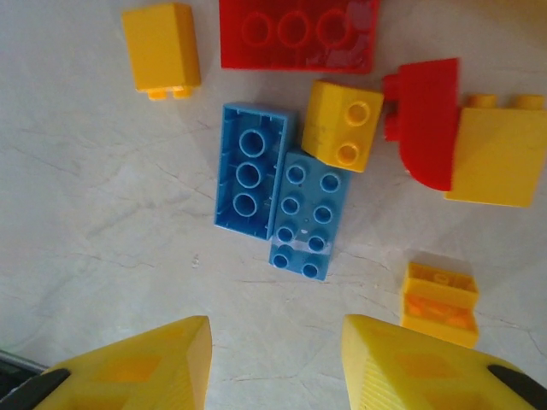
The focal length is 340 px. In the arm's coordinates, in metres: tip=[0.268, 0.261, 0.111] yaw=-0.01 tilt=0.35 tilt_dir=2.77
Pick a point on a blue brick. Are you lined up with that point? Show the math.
Blue brick: at (257, 136)
Spot straight below the gripper: (326, 227)
Gap right in the picture ≈ -0.037 m
Gap up in the picture ≈ 0.042 m
Picture right, in the arm's axes = (cos(yaw), sin(yaw)) = (cos(-0.01), sin(-0.01)) = (1.000, -0.010)
Picture up, in the arm's axes = (-sin(yaw), cos(yaw)) = (0.010, 1.000)
Move = gap right * picture right + gap up * picture up = -0.037 * (1.000, -0.010) + 0.042 * (0.010, 1.000) = (-0.037, 0.042) m
Target = tip + move = (0.268, 0.261) + (-0.037, 0.042) = (0.231, 0.303) m
Distance to move = sqrt((-0.037)^2 + 0.042^2) = 0.056 m
Lined up (within 0.02 m)? 0.056 >= 0.02, so no
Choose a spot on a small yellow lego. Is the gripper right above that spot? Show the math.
Small yellow lego: at (343, 117)
Spot straight below the gripper: (326, 227)
Gap right in the picture ≈ 0.006 m
Gap up in the picture ≈ 0.052 m
Picture right, in the arm's axes = (cos(yaw), sin(yaw)) = (cos(-0.01), sin(-0.01)) = (1.000, -0.010)
Picture up, in the arm's axes = (-sin(yaw), cos(yaw)) = (0.010, 1.000)
Move = gap right * picture right + gap up * picture up = 0.006 * (1.000, -0.010) + 0.052 * (0.010, 1.000) = (0.007, 0.052) m
Target = tip + move = (0.268, 0.261) + (0.007, 0.052) = (0.275, 0.313) m
Distance to move = sqrt(0.007^2 + 0.052^2) = 0.052 m
Lined up (within 0.02 m)? 0.052 >= 0.02, so no
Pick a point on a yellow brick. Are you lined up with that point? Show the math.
Yellow brick: at (502, 141)
Spot straight below the gripper: (326, 227)
Gap right in the picture ≈ 0.066 m
Gap up in the picture ≈ 0.044 m
Picture right, in the arm's axes = (cos(yaw), sin(yaw)) = (cos(-0.01), sin(-0.01)) = (1.000, -0.010)
Picture up, in the arm's axes = (-sin(yaw), cos(yaw)) = (0.010, 1.000)
Move = gap right * picture right + gap up * picture up = 0.066 * (1.000, -0.010) + 0.044 * (0.010, 1.000) = (0.066, 0.043) m
Target = tip + move = (0.268, 0.261) + (0.066, 0.043) = (0.334, 0.304) m
Distance to move = sqrt(0.066^2 + 0.043^2) = 0.079 m
Lined up (within 0.02 m)? 0.079 >= 0.02, so no
